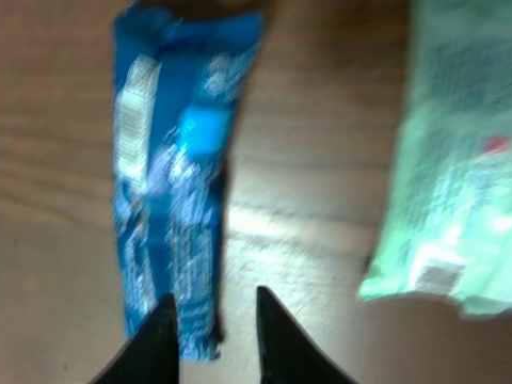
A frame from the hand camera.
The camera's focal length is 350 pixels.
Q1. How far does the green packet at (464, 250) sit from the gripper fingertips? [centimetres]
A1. The green packet at (464, 250) is 9.5 centimetres away.

